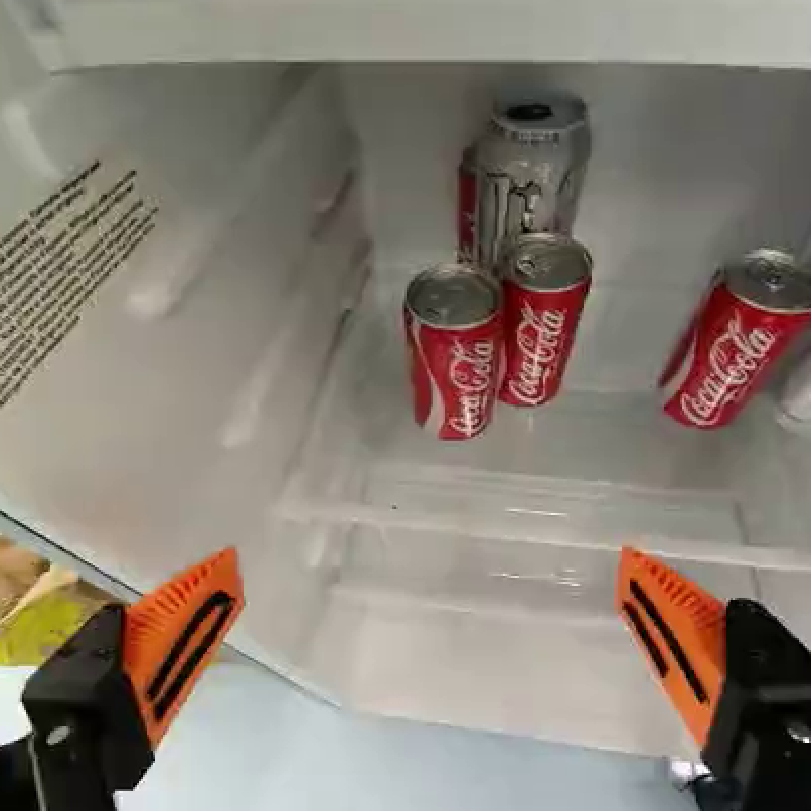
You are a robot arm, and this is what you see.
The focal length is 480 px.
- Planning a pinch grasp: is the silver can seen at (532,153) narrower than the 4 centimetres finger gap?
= no
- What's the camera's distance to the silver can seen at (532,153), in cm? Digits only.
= 26.4
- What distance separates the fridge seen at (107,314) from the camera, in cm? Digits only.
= 15.6
